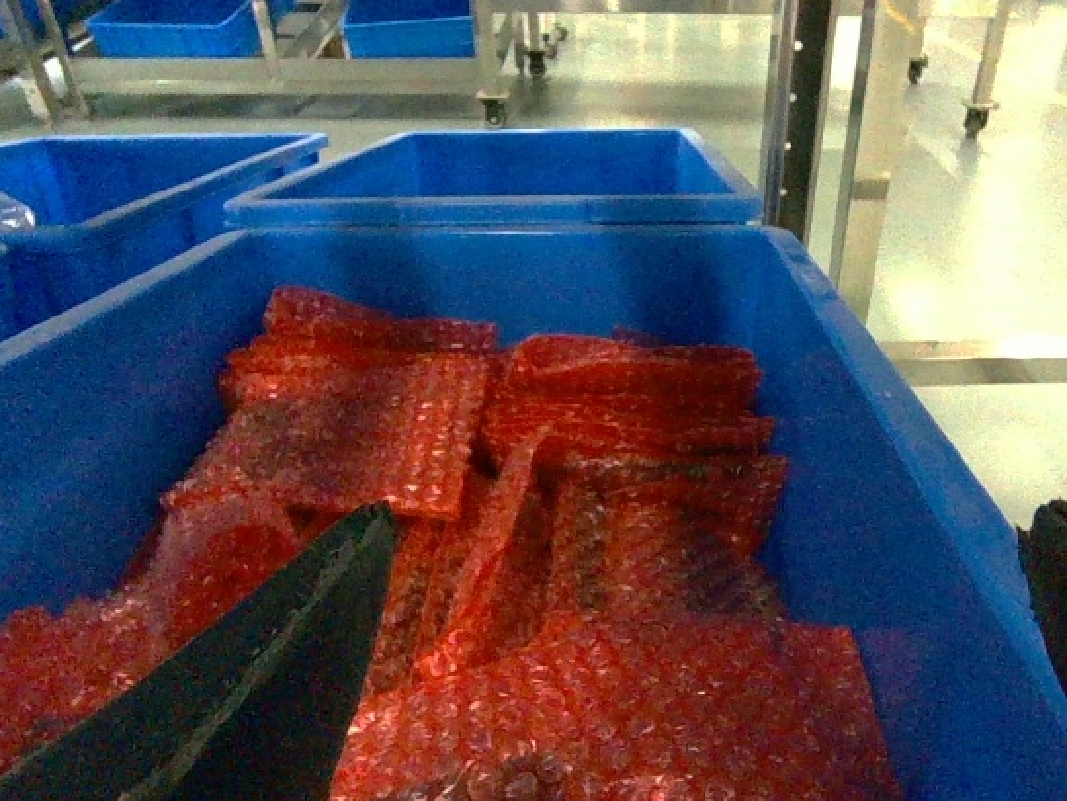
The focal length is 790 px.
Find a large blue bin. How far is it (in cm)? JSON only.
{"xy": [460, 176], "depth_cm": 93.4}
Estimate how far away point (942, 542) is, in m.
0.200
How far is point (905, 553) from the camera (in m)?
0.224
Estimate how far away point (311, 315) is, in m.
0.449
